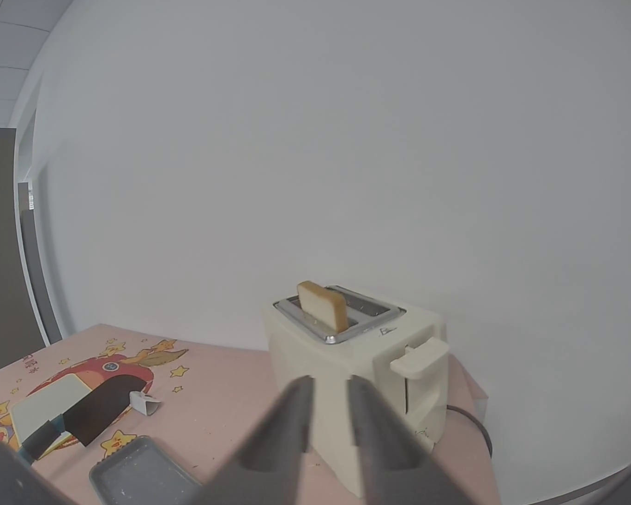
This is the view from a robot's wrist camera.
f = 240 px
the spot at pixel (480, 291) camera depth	0.33 m
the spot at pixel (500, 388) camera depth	0.34 m
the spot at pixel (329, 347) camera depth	0.18 m
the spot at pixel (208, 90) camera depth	0.42 m
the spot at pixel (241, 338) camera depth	0.49 m
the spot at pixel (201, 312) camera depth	0.52 m
